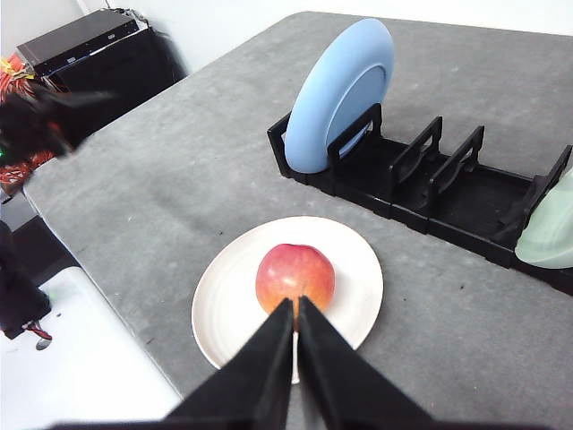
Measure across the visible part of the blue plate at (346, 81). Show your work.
Physical size ~ 18.1 cm
Edges: (286, 157), (389, 32)
Apparent size = sqrt((389 - 286)**2 + (157 - 32)**2) = 162 px
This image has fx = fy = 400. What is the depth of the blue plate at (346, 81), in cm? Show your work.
Depth = focal length * physical size / apparent size = 400 * 18.1 / 162 = 44.7 cm
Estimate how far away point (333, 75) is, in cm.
41.6
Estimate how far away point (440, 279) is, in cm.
41.0
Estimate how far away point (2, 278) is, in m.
0.452
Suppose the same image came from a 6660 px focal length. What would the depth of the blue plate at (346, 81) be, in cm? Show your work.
Depth = focal length * physical size / apparent size = 6660 * 18.1 / 162 = 744.1 cm
